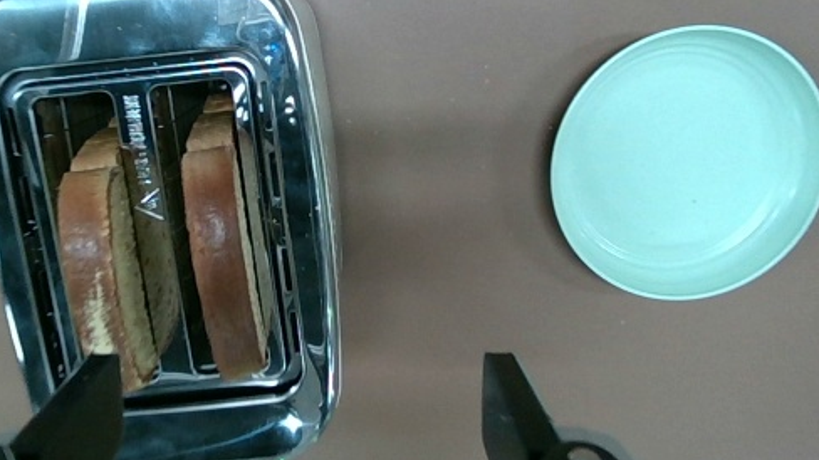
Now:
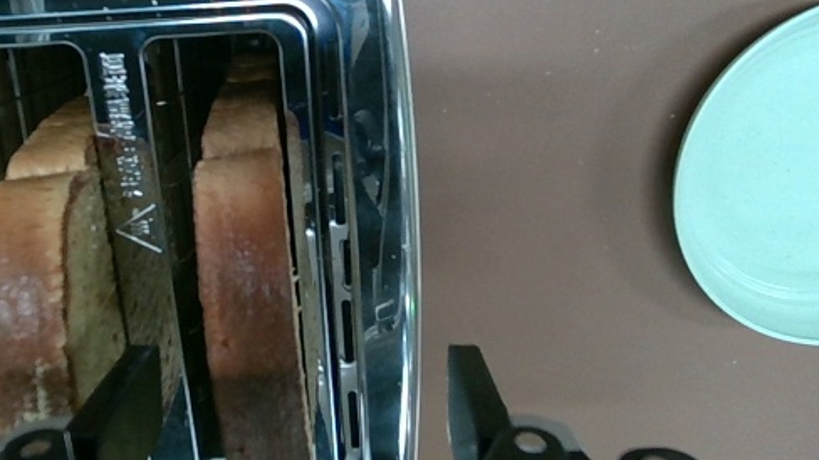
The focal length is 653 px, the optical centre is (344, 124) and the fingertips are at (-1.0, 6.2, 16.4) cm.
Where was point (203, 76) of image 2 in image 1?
[187, 109]
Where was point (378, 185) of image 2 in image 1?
[297, 169]
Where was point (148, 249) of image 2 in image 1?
[155, 219]
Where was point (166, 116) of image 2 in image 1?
[165, 136]
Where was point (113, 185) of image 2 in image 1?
[132, 179]
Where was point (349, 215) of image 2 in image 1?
[281, 190]
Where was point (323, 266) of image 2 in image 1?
[267, 225]
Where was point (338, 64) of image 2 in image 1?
[268, 96]
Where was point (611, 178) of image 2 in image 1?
[507, 179]
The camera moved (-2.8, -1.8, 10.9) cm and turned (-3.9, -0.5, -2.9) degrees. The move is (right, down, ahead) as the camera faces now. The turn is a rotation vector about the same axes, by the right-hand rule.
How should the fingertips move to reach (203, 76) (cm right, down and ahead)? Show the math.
In image 1: (187, 109)
Lens distortion: small, but there's too little parallax to triangulate reliably
Depth by eye ≈ 19.6 cm
Right of the camera = (x - centre x) * depth / focal length = (203 - 344) * 19.6 / 653 = -4.2 cm
Down from the camera = (y - centre y) * depth / focal length = (76 - 124) * 19.6 / 653 = -1.4 cm
Offset = (right, down, depth) - fingertips = (-4.2, -1.4, 19.6) - (-1.0, 6.2, 16.4) = (-3.2, -7.6, 3.2) cm
Would closing now pinch that exact spot? no
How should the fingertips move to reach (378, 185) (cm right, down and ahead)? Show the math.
In image 1: (297, 169)
Lens distortion: small
Corrected for the turn = (297, 169) rotated by (3.9, 0.5, 2.9) degrees = (302, 122)
Shift in x = 302 - 378 = -76 px
Pixels from centre = 302 - 344 = -42 px
Depth = (focal length * move right - pixels from centre * move ahead) / shift = (653 * (-2.8) - (-42) * 10.9) / (-76) = (-1828.4 - (-457.8)) / (-76) = -1370.6 / (-76) = 18.0 cm
Right of the camera = (x - centre x) * depth / focal length = (378 - 344) * 18.0 / 653 = 0.9 cm
Down from the camera = (y - centre y) * depth / focal length = (185 - 124) * 18.0 / 653 = 1.7 cm
Offset = (right, down, depth) - fingertips = (0.9, 1.7, 18.0) - (-1.0, 6.2, 16.4) = (1.9, -4.5, 1.6) cm
Would closing now pinch that exact spot? no
